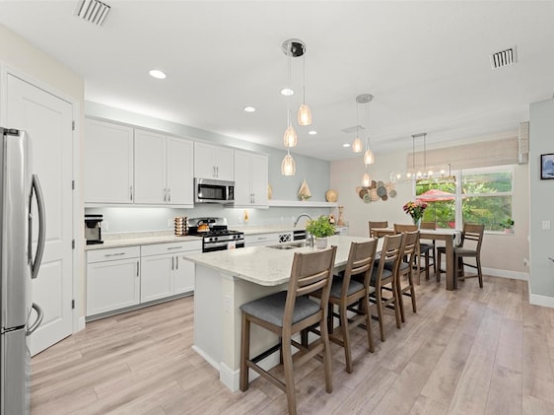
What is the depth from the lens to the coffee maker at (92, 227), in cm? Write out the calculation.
Edge pixels: (93, 214), (93, 244)
True span across the view ≈ 36.7 cm
Apparent span = 244 - 214 = 30 px
Focal length ≈ 270 px
Distance from the camera = focal length × true span / apparent span = 270 × 36.7 / 30 = 330.3 cm
